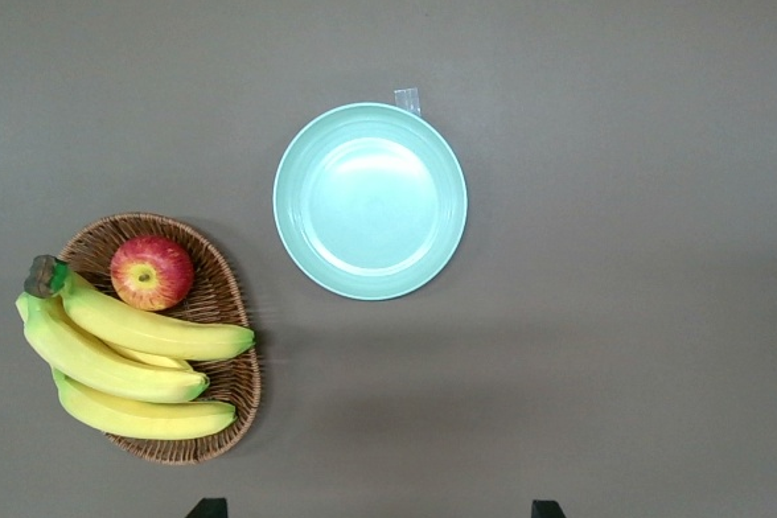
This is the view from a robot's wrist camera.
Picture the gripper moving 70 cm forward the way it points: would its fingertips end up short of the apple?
No
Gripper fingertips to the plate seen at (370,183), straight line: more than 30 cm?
Yes
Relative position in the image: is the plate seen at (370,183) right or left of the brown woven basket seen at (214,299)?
Right
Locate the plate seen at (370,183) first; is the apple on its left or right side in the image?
Left
